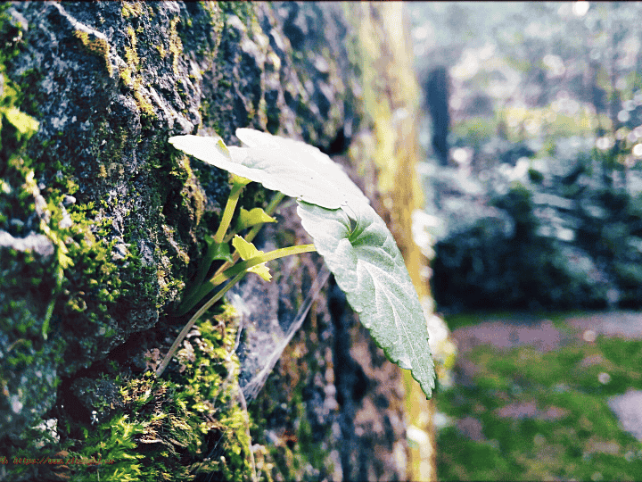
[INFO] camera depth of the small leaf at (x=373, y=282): 10.7 cm
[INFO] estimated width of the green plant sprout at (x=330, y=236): 7.8 cm
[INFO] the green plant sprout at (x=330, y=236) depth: 10.4 cm
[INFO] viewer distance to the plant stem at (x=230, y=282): 12.7 cm
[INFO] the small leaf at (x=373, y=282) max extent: 4.7 cm
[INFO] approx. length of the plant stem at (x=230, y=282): 4.9 cm
